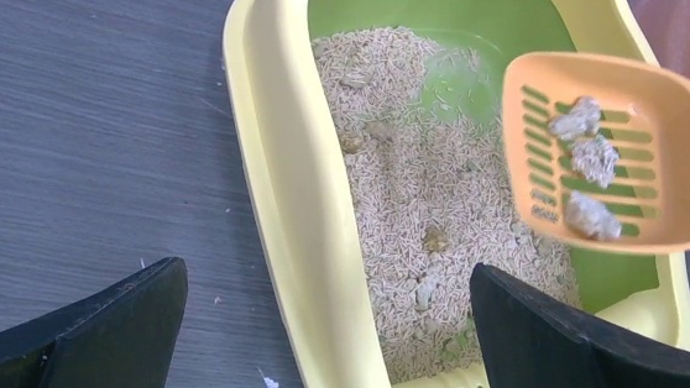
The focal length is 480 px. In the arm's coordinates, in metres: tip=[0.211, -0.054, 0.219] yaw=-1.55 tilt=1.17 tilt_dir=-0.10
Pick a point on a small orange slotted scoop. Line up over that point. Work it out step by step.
Small orange slotted scoop: pixel (664, 195)
Where the gripper would land: (250, 314)
Offset right in the image ≈ 0.183 m
Offset up in the image ≈ 0.050 m
Image right, in the arm's axes = (cos(yaw), sin(yaw)) = (cos(-1.55), sin(-1.55)) = (0.021, -1.000)
Image up, in the arm's axes = (-sin(yaw), cos(yaw)) = (1.000, 0.021)
Move = offset right × image right + offset up × image up = 0.183 × (0.021, -1.000) + 0.050 × (1.000, 0.021) = (0.054, -0.182) m
New position = tip + move = (0.211, -0.054) + (0.054, -0.182) = (0.265, -0.236) m
Length of the move = √(0.054² + (-0.182)²) = 0.190 m
Already lined up (within 0.02 m)? 0.190 ≥ 0.02, so no
